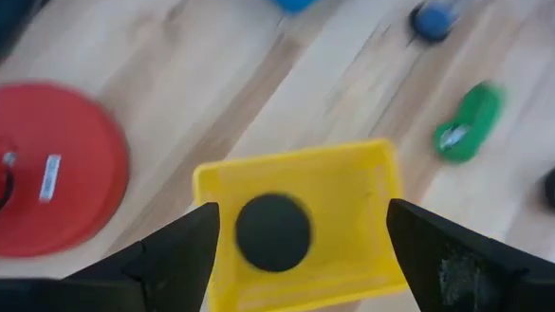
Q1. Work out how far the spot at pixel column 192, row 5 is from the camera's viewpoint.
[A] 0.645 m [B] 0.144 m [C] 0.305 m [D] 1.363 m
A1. C

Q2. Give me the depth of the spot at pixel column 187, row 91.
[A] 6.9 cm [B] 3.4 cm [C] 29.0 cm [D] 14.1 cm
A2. C

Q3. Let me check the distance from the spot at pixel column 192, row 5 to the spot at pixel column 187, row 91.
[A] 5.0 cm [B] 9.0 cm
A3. B

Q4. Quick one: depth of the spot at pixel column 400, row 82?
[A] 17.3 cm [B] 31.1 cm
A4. B

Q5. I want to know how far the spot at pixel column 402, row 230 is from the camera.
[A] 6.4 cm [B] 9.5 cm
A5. B

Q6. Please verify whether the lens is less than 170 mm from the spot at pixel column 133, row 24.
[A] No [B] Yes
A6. A

